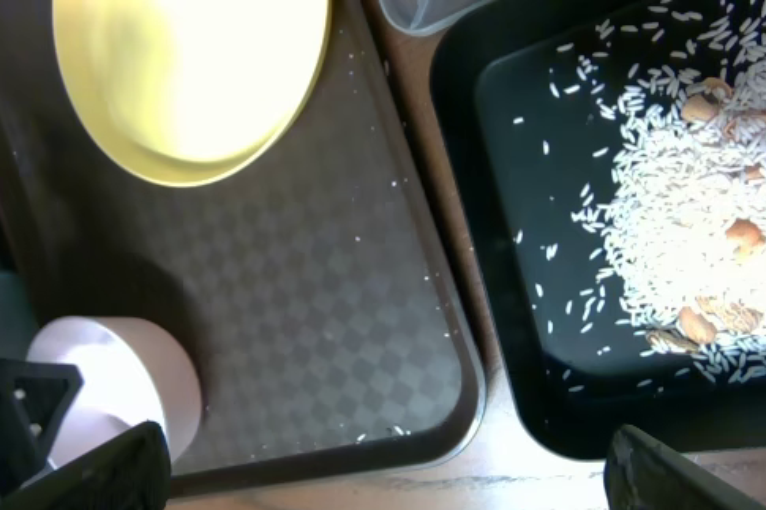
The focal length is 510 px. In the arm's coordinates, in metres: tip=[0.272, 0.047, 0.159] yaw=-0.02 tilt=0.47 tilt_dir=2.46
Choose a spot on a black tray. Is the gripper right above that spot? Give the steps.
Black tray: at (496, 57)
Going straight down, the gripper lands at: (503, 315)
Offset right in the picture ≈ -0.010 m
Offset up in the picture ≈ 0.115 m
Picture right, in the arm's axes = (cos(yaw), sin(yaw)) = (cos(-0.02), sin(-0.02)) = (1.000, -0.020)
Picture up, in the arm's axes = (-sin(yaw), cos(yaw)) = (0.020, 1.000)
Move = offset right × picture right + offset up × picture up = -0.010 × (1.000, -0.020) + 0.115 × (0.020, 1.000) = (-0.008, 0.115) m
New position = tip + move = (0.272, 0.047) + (-0.008, 0.115) = (0.264, 0.162) m
Length of the move = √((-0.008)² + 0.115²) = 0.115 m
Lined up (within 0.02 m)? 0.115 ≥ 0.02, so no
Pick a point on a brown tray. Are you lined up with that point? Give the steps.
Brown tray: at (281, 262)
Going straight down, the gripper lands at: (503, 315)
Offset right in the picture ≈ -0.129 m
Offset up in the picture ≈ 0.015 m
Picture right, in the arm's axes = (cos(yaw), sin(yaw)) = (cos(-0.02), sin(-0.02)) = (1.000, -0.020)
Picture up, in the arm's axes = (-sin(yaw), cos(yaw)) = (0.020, 1.000)
Move = offset right × picture right + offset up × picture up = -0.129 × (1.000, -0.020) + 0.015 × (0.020, 1.000) = (-0.129, 0.018) m
New position = tip + move = (0.272, 0.047) + (-0.129, 0.018) = (0.143, 0.065) m
Length of the move = √((-0.129)² + 0.018²) = 0.130 m
Lined up (within 0.02 m)? 0.130 ≥ 0.02, so no
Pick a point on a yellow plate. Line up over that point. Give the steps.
Yellow plate: at (190, 71)
Going straight down, the gripper lands at: (503, 315)
Offset right in the picture ≈ -0.186 m
Offset up in the picture ≈ 0.124 m
Picture right, in the arm's axes = (cos(yaw), sin(yaw)) = (cos(-0.02), sin(-0.02)) = (1.000, -0.020)
Picture up, in the arm's axes = (-sin(yaw), cos(yaw)) = (0.020, 1.000)
Move = offset right × picture right + offset up × picture up = -0.186 × (1.000, -0.020) + 0.124 × (0.020, 1.000) = (-0.184, 0.128) m
New position = tip + move = (0.272, 0.047) + (-0.184, 0.128) = (0.088, 0.175) m
Length of the move = √((-0.184)² + 0.128²) = 0.224 m
Lined up before the move (within 0.02 m)? 0.224 ≥ 0.02, so no
